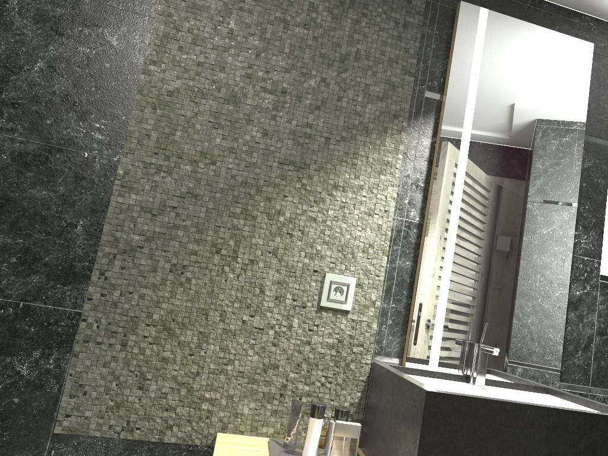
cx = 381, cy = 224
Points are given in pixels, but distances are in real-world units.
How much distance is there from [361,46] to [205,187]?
0.87 meters

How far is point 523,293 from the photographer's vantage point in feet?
7.13

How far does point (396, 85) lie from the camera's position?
219cm

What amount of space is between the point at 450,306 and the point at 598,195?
2.97ft

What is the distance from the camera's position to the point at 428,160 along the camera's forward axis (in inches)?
86.2

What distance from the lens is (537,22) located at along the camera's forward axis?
2416mm

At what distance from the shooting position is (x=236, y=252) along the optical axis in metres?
1.94

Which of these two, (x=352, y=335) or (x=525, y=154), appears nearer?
(x=352, y=335)

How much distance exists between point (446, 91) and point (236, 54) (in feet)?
2.85

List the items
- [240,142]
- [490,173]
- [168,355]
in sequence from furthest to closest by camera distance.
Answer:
[490,173] → [240,142] → [168,355]

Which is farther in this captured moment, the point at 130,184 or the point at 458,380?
the point at 458,380

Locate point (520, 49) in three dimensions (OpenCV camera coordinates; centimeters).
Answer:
(62, -78, 232)

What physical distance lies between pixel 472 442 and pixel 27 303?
5.00ft

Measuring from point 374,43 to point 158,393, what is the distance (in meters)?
1.60

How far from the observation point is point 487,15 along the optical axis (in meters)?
2.30

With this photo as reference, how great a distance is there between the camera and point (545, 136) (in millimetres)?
2296

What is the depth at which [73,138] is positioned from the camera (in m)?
1.85

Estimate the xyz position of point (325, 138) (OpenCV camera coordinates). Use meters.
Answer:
(-0.23, -0.35, 2.09)

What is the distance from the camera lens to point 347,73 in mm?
2145

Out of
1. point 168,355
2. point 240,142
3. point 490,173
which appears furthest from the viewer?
point 490,173

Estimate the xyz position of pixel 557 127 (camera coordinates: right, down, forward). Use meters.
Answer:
(0.78, -0.43, 2.32)

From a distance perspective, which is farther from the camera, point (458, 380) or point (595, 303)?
point (595, 303)

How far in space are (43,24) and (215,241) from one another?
994 mm
